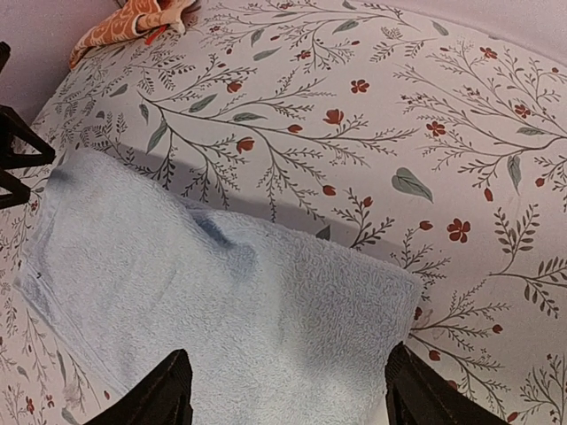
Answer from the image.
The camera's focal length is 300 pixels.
> Robot, is the blue towel at (288,320) under 4 centimeters from your finger tips? Return a boolean.
false
